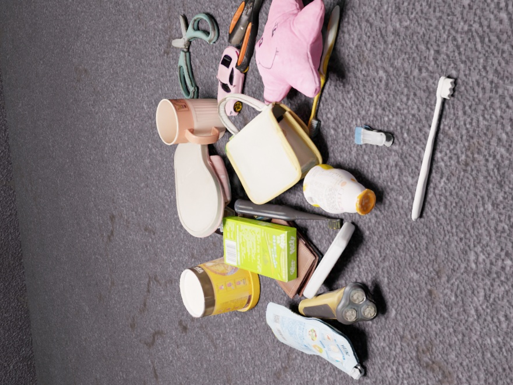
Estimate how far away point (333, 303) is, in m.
0.775
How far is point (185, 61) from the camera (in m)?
1.034
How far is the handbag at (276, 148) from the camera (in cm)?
84.0
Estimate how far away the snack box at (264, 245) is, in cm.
89.9
